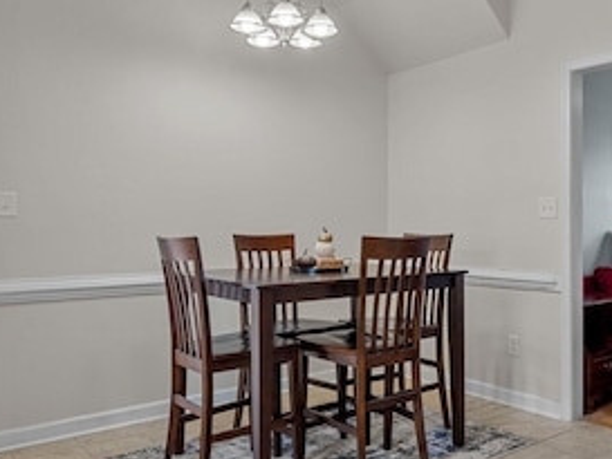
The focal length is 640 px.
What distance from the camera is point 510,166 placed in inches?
158

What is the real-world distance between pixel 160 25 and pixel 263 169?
1090 mm

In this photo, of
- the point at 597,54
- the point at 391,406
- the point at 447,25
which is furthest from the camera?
the point at 447,25

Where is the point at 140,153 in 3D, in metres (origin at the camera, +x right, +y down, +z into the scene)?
(-0.95, -0.45, 3.91)

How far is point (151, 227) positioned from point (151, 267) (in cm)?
24

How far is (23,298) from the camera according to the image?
3.52 m

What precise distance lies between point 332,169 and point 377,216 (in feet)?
1.81

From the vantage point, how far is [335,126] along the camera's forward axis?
15.5 feet

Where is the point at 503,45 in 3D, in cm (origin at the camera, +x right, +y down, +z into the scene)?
(131, -121, 407)

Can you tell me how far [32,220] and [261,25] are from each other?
1587mm

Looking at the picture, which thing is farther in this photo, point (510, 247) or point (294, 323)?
point (510, 247)

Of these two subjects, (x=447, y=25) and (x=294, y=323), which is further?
(x=447, y=25)

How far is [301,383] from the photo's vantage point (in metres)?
3.02

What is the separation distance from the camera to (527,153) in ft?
12.8

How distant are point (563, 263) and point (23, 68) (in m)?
3.18

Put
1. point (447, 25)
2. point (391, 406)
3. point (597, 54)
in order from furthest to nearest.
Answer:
point (447, 25)
point (597, 54)
point (391, 406)

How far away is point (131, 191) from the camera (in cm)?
388

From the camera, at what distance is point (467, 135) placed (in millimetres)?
4347

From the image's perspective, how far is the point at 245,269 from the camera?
3669 mm

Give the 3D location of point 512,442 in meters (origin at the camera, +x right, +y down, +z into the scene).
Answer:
(1.12, 1.14, 3.29)

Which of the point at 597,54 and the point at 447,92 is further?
the point at 447,92

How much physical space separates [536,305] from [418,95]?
1.84 metres

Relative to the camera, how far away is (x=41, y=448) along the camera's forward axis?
3.50m
